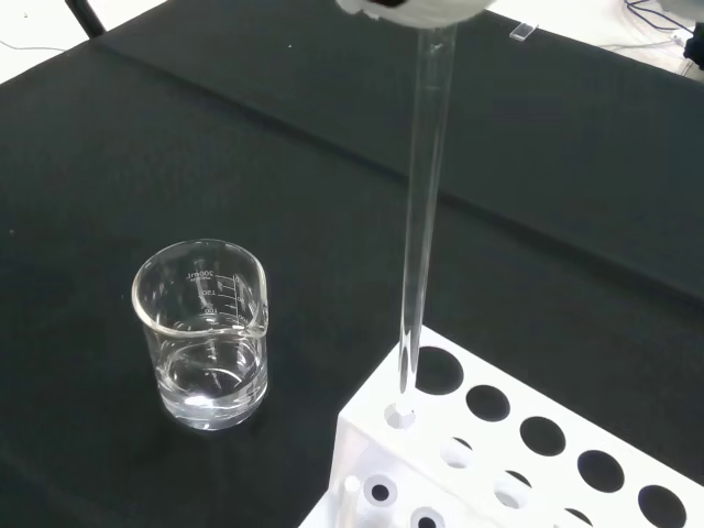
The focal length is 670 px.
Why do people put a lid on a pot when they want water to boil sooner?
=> The lid traps heat and steam, so the water warms up faster.
Which is closest to the camera between the point at (10, 259) and the point at (142, 41)?
=> point at (10, 259)
Tell me if the rack located at (375, 440) is farther away than the point at (557, 305). Yes or no?
=> no
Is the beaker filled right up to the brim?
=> No, it's only partly filled.
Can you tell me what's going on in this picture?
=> A clear glass tube is held over a white rack with round holes, next to a glass beaker holding some clear liquid on a black surface.
Please report the distance between the lens and the point at (107, 287). (Unit: mm) Digits only.
=> 473
